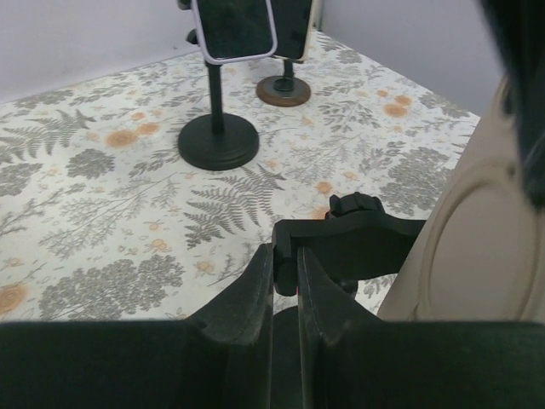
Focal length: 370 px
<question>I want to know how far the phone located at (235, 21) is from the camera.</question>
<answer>13.7 inches</answer>
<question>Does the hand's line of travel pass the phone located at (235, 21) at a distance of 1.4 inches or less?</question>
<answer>No</answer>
